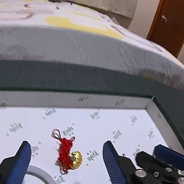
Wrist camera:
### Find the distance between point (166, 16) and the camera. Give it in meters.
Roughly 1.851 m

### Which is more close to camera, point (163, 137) or point (125, 44)?
Point (163, 137)

### Now determine: point (66, 179) or point (139, 131), which is farther from the camera?
Point (139, 131)

### Point (2, 20) is how far from the camera? Give it in meters.
Roughly 0.382 m

### Work out how far point (90, 104) is from the camera's viewpoint. Give it in meters.
Roughly 0.248 m

